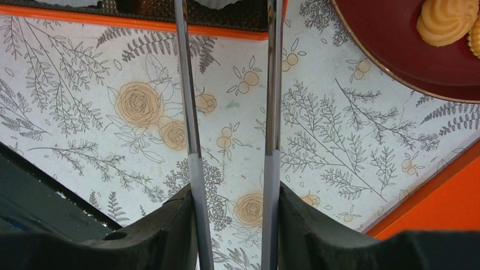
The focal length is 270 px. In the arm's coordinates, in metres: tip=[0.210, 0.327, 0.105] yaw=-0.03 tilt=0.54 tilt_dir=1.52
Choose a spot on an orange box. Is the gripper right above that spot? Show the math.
Orange box: pixel (108, 22)
Spot straight below the gripper: (236, 135)
Error right in the picture ≈ -0.075 m
Error up in the picture ≈ 0.088 m
Picture right, in the arm's axes = (cos(yaw), sin(yaw)) = (cos(-0.03), sin(-0.03)) = (1.000, -0.030)
Picture up, in the arm's axes = (-sin(yaw), cos(yaw)) = (0.030, 1.000)
Move = error right × picture right + error up × picture up = -0.075 × (1.000, -0.030) + 0.088 × (0.030, 1.000) = (-0.072, 0.090) m
New position = tip + move = (0.210, 0.327) + (-0.072, 0.090) = (0.138, 0.417) m
Length of the move = √((-0.072)² + 0.090²) = 0.115 m
Lined up (within 0.02 m)? 0.115 ≥ 0.02, so no
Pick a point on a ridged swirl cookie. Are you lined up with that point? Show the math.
Ridged swirl cookie: pixel (449, 15)
Spot straight below the gripper: (236, 135)
Error right in the picture ≈ 0.158 m
Error up in the picture ≈ 0.096 m
Picture right, in the arm's axes = (cos(yaw), sin(yaw)) = (cos(-0.03), sin(-0.03)) = (1.000, -0.030)
Picture up, in the arm's axes = (-sin(yaw), cos(yaw)) = (0.030, 1.000)
Move = error right × picture right + error up × picture up = 0.158 × (1.000, -0.030) + 0.096 × (0.030, 1.000) = (0.161, 0.091) m
New position = tip + move = (0.210, 0.327) + (0.161, 0.091) = (0.371, 0.418) m
Length of the move = √(0.161² + 0.091²) = 0.185 m
Lined up (within 0.02 m)? 0.185 ≥ 0.02, so no
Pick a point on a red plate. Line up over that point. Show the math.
Red plate: pixel (442, 71)
Spot straight below the gripper: (236, 135)
Error right in the picture ≈ 0.172 m
Error up in the picture ≈ 0.055 m
Picture right, in the arm's axes = (cos(yaw), sin(yaw)) = (cos(-0.03), sin(-0.03)) = (1.000, -0.030)
Picture up, in the arm's axes = (-sin(yaw), cos(yaw)) = (0.030, 1.000)
Move = error right × picture right + error up × picture up = 0.172 × (1.000, -0.030) + 0.055 × (0.030, 1.000) = (0.174, 0.050) m
New position = tip + move = (0.210, 0.327) + (0.174, 0.050) = (0.384, 0.377) m
Length of the move = √(0.174² + 0.050²) = 0.181 m
Already lined up (within 0.02 m)? 0.181 ≥ 0.02, so no
